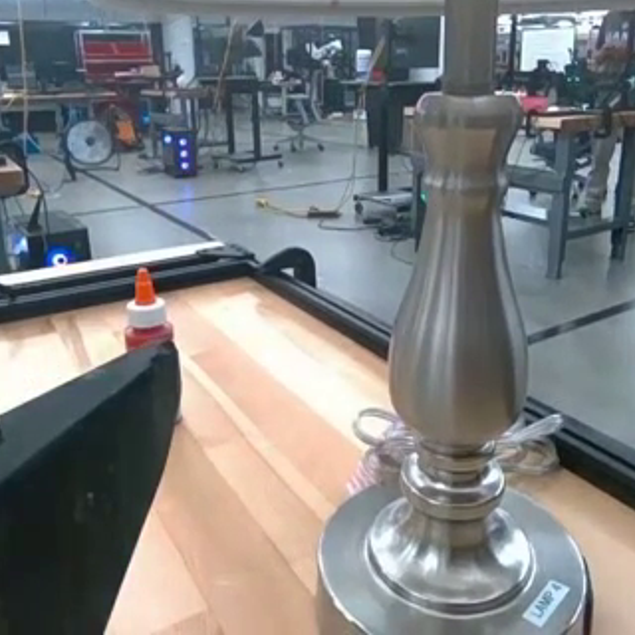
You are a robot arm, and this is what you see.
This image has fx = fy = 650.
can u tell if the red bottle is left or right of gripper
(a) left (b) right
a
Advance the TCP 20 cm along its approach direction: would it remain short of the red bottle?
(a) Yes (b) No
a
